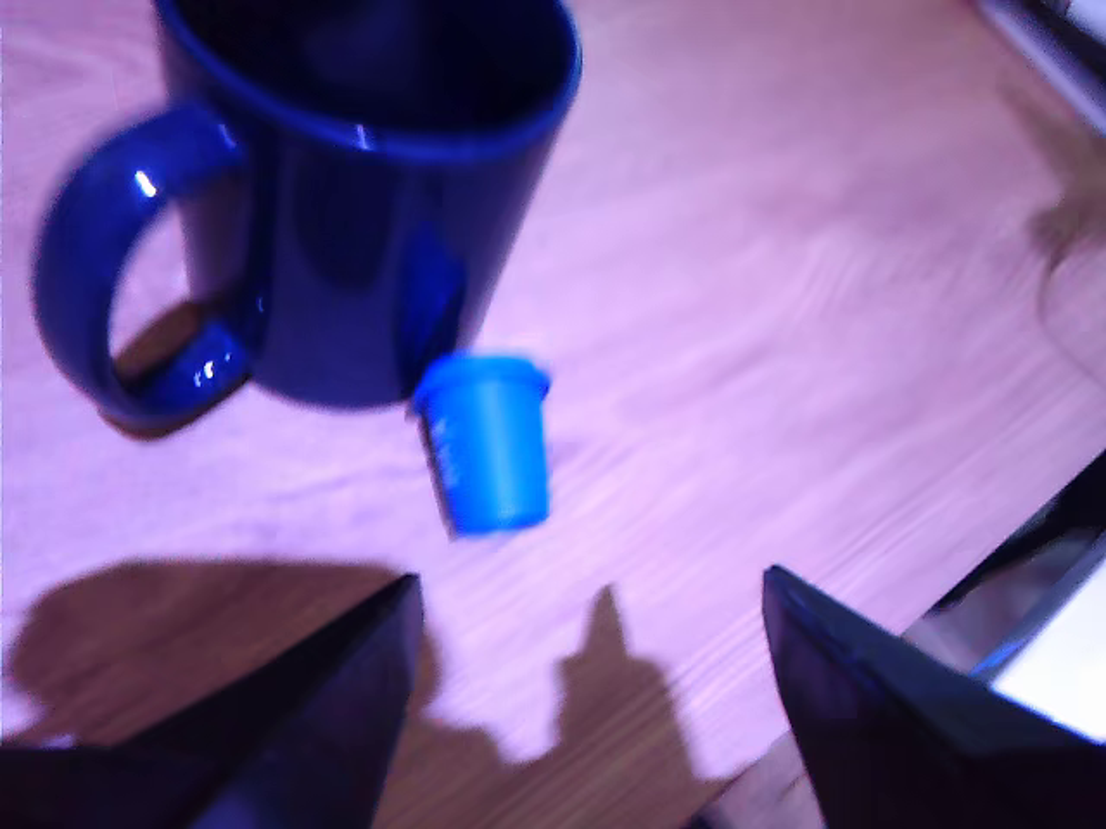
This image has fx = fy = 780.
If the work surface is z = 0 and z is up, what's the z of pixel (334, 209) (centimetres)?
Relative to the work surface, the height of pixel (334, 209) is 7.7 cm.
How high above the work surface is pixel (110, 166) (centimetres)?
Measured up from the work surface, pixel (110, 166) is at 8.2 cm.
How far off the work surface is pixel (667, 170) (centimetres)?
Relative to the work surface, the height of pixel (667, 170) is 0.0 cm.
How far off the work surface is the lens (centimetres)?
The lens's height over the work surface is 19.2 cm.
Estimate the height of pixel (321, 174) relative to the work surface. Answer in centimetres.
Relative to the work surface, the height of pixel (321, 174) is 8.5 cm.
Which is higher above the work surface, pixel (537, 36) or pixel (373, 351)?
Of pixel (537, 36) and pixel (373, 351), pixel (537, 36) is higher.
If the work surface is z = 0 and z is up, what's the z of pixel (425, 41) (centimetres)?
Relative to the work surface, the height of pixel (425, 41) is 6.4 cm.
